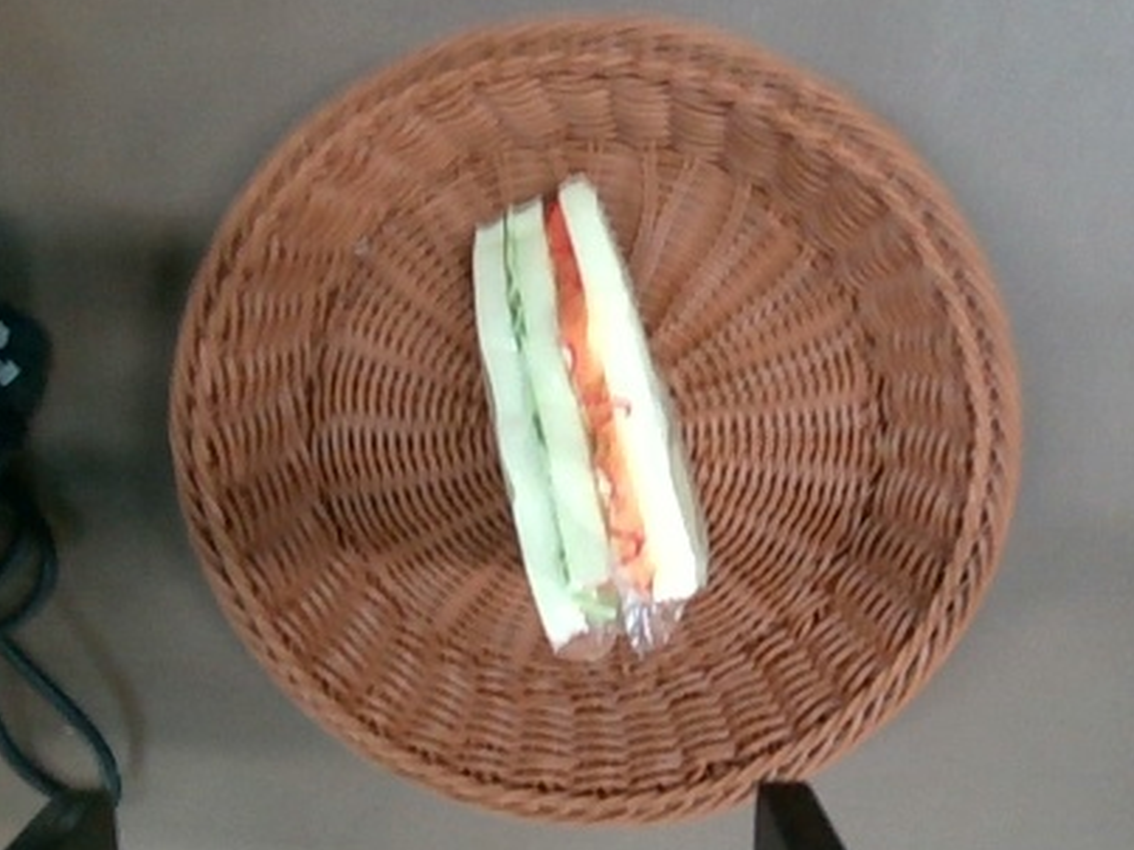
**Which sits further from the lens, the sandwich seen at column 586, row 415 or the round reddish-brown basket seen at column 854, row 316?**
The round reddish-brown basket.

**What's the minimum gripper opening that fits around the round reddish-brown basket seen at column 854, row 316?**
Best guess: 291 mm.

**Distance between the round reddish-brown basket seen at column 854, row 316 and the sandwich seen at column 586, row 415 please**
I get 127 mm.

